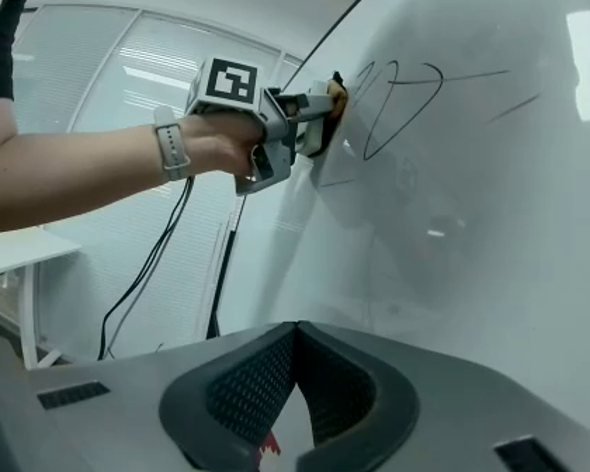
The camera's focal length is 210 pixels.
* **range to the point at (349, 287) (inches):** 7
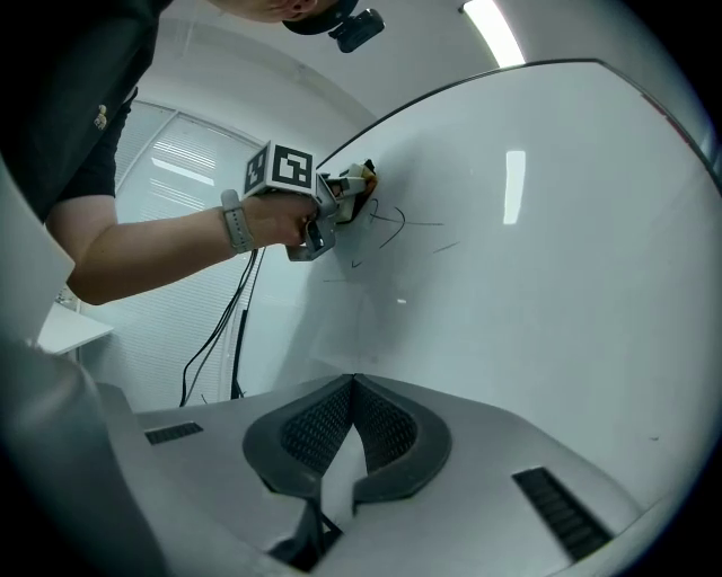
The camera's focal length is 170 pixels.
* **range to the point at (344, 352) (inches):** 9
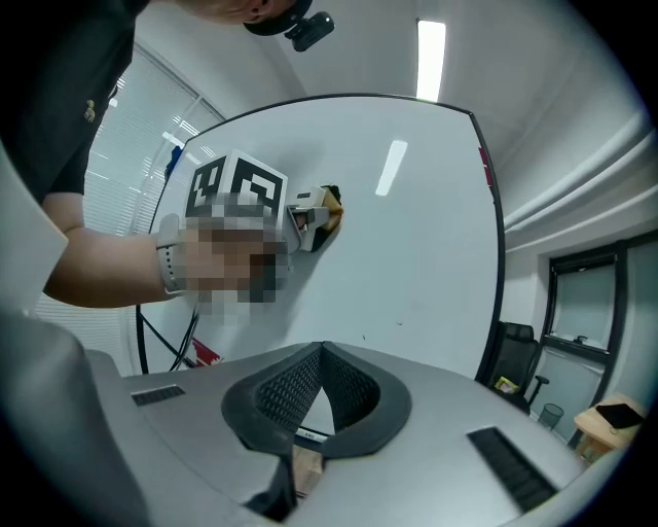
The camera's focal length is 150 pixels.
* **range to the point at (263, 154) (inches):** 14
